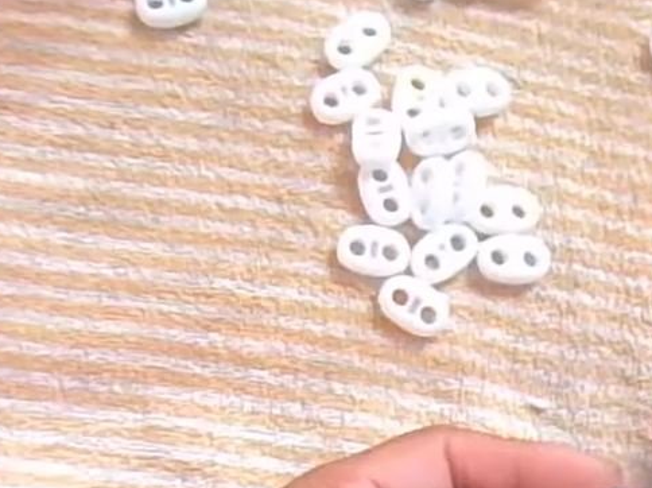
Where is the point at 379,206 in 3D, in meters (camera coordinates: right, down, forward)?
(0.017, -0.011, 0.283)

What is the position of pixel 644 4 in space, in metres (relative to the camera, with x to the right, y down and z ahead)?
(0.107, -0.080, 0.308)

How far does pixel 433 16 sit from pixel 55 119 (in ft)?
0.415

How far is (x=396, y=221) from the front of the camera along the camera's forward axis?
0.282 meters

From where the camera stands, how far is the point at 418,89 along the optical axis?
0.292 m

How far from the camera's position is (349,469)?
0.225 m

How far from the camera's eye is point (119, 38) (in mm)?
293

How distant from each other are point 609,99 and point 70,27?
0.578 feet

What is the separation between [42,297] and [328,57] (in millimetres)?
117

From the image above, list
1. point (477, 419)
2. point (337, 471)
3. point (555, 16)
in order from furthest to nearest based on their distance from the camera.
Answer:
1. point (555, 16)
2. point (477, 419)
3. point (337, 471)

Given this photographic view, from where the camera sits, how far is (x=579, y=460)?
0.225 meters

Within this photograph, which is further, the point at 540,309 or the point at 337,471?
the point at 540,309

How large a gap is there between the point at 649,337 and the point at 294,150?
126 mm

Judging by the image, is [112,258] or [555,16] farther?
[555,16]

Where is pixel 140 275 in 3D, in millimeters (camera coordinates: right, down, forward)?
(-57, 10, 278)

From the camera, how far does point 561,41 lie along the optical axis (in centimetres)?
30.5

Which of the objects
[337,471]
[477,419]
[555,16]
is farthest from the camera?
[555,16]

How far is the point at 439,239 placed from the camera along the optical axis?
0.282 m

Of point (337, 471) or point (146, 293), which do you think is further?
point (146, 293)

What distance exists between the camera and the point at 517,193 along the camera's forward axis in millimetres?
288

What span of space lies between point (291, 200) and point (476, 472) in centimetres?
10.5

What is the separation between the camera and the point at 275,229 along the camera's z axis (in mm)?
284
